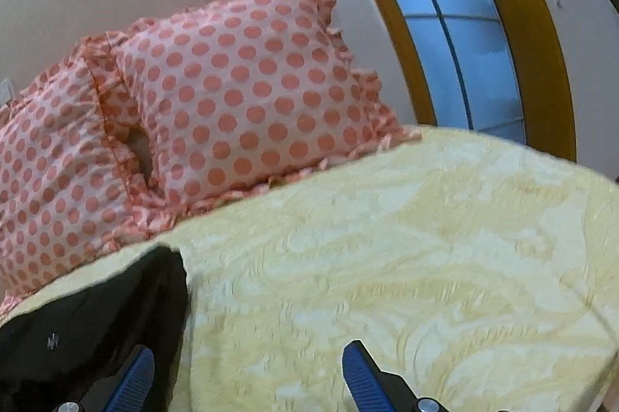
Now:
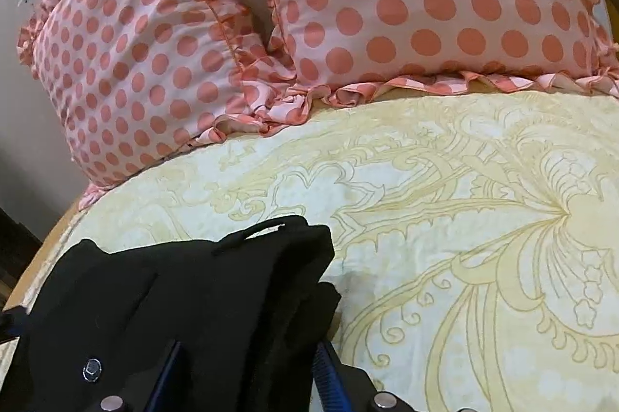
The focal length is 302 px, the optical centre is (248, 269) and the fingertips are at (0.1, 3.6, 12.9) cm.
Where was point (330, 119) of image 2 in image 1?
[186, 225]
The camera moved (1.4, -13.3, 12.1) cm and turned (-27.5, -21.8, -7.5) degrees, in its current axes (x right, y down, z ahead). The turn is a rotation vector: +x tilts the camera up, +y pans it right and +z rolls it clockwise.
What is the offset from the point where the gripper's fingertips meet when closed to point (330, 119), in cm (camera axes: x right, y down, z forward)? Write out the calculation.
Match in image 1: (186, 225)
Lens distortion: too large to triangulate
Estimated depth ≈ 25.0 cm
Right of the camera ≈ 7.7 cm
Down from the camera ≈ -14.0 cm
From the fingertips = (right, down, depth) − fingertips = (7.7, -14.0, 25.0) − (0.1, 3.6, 12.9) = (7.6, -17.6, 12.1) cm
Between the fingers? no
